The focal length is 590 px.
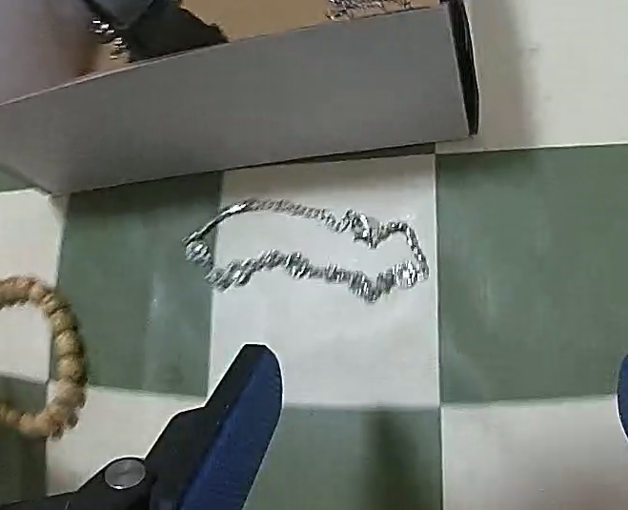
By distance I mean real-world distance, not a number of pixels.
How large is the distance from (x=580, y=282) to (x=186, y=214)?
138 millimetres

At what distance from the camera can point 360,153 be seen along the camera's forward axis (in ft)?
0.647

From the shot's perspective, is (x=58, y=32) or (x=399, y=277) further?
(x=58, y=32)

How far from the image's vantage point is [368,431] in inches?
6.84

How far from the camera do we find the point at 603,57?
177mm

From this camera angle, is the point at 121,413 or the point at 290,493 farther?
the point at 121,413

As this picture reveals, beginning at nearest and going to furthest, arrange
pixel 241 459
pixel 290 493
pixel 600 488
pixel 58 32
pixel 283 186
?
pixel 241 459, pixel 600 488, pixel 290 493, pixel 283 186, pixel 58 32

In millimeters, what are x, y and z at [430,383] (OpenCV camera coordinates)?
(34, 39, 171)

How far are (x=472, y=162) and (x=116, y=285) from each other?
0.450 ft

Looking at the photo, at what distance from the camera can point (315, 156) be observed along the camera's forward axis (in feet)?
0.667

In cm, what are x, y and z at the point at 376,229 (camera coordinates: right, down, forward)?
(2.0, -0.8, 18.8)

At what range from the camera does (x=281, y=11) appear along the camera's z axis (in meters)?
0.222

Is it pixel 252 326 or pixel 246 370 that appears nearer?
pixel 246 370

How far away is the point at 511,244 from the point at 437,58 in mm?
64

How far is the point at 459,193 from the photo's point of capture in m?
0.182

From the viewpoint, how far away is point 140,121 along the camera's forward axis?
174 millimetres

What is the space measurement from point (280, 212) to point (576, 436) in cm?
11.9

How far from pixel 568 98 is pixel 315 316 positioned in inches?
4.35

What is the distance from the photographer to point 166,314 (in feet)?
0.675

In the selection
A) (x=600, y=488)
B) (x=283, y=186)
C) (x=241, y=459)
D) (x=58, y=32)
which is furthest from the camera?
(x=58, y=32)

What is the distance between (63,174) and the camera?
216 millimetres

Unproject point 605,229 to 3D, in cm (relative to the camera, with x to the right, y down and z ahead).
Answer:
(8.9, -0.7, 16.4)

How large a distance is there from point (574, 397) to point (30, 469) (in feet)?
0.676
